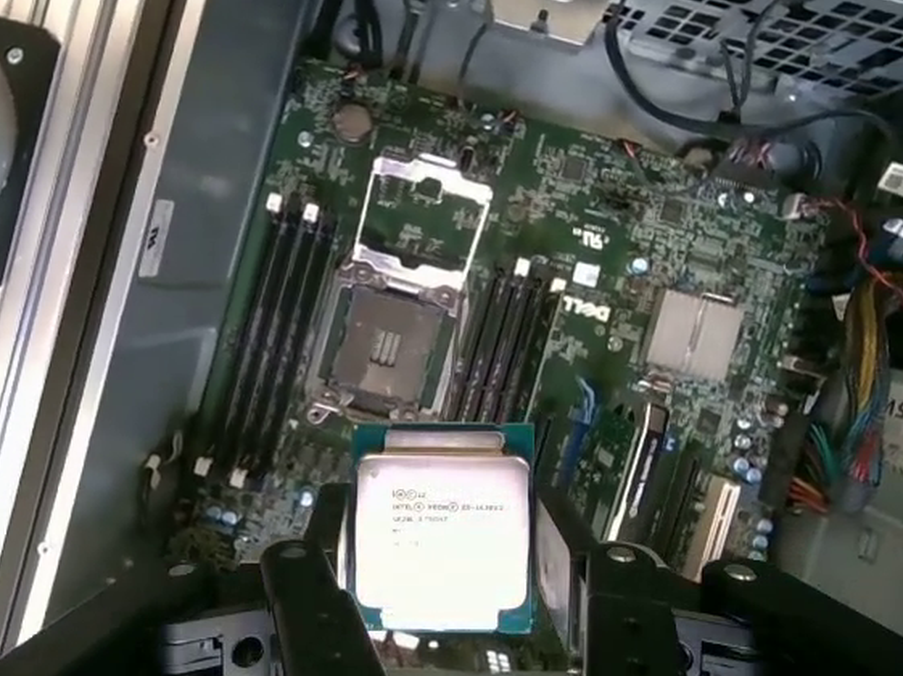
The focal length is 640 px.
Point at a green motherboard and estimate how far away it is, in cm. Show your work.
Position in the image: (451, 261)
Edges: (229, 304), (778, 427)
Apparent size = √((778 - 229)² + (427 - 304)²) = 563 px
Real size ≈ 31.0 cm
Depth = focal length · real size / apparent size = 640 · 31.0 / 563 = 35.2 cm
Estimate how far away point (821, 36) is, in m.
0.305
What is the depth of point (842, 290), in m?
0.323
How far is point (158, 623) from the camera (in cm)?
9.5
